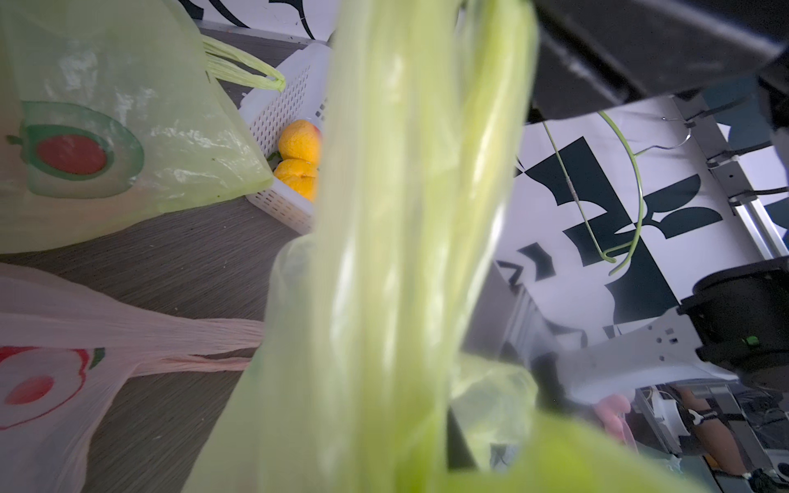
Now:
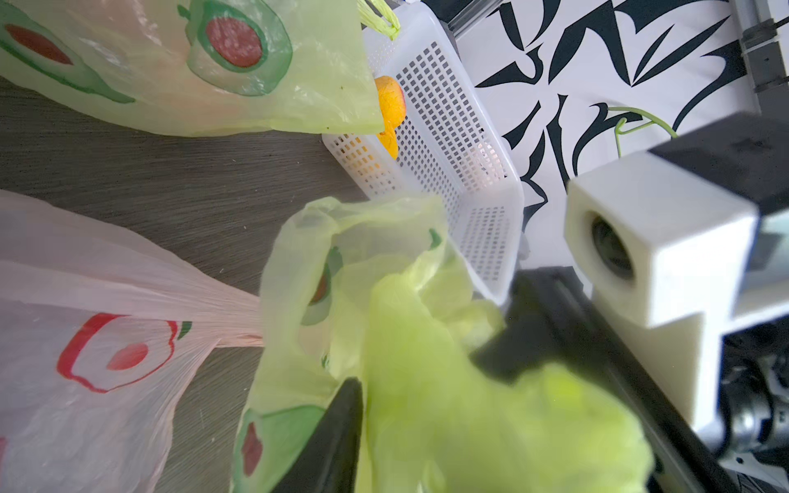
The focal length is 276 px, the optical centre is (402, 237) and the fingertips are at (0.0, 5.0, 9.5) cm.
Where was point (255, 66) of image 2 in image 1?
[104, 169]
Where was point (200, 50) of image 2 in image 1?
[37, 172]
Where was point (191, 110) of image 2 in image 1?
[60, 223]
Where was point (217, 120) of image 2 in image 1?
[93, 223]
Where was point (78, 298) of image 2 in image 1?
out of view
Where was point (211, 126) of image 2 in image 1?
[91, 229]
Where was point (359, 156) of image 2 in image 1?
[282, 205]
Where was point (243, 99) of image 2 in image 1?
[107, 199]
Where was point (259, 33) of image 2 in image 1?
[97, 139]
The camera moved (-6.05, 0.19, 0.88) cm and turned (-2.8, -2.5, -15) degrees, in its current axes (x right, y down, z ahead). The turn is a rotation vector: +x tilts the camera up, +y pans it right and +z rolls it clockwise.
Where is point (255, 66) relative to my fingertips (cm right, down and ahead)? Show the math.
In image 1: (104, 169)
Lens distortion: small
Without the rotation = (104, 169) rotated by (2.8, 2.5, 15) degrees = (152, 86)
Parallax in x = 152 - 255 = -103 px
Pixels from centre = 152 - 402 = -250 px
Depth = (focal length * move right - pixels from centre * move ahead) / parallax = (276 * (-6.05) - (-250) * 0.88) / (-103) = (-1669.8 - (-220)) / (-103) = -1449.8 / (-103) = 14.1 cm
Right of the camera ~ -7.5 cm
Down from the camera ~ -8.2 cm
From the fingertips = (right, down, depth) - fingertips = (-7.5, -8.2, 14.1) - (0.0, 5.0, 9.5) = (-7.5, -13.2, 4.6) cm
Between the fingers? no
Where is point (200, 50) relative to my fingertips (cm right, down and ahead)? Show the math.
In image 1: (37, 172)
Lens distortion: small
Without the rotation = (37, 172) rotated by (2.8, 2.5, 15) degrees = (91, 73)
Parallax in x = 91 - 200 = -109 px
Pixels from centre = 91 - 402 = -311 px
Depth = (focal length * move right - pixels from centre * move ahead) / parallax = (276 * (-6.05) - (-311) * 0.88) / (-109) = (-1669.8 - (-273.68)) / (-109) = -1396.12 / (-109) = 12.8 cm
Right of the camera ~ -9.4 cm
Down from the camera ~ -8.1 cm
From the fingertips = (right, down, depth) - fingertips = (-9.4, -8.1, 12.8) - (0.0, 5.0, 9.5) = (-9.4, -13.1, 3.3) cm
Between the fingers? no
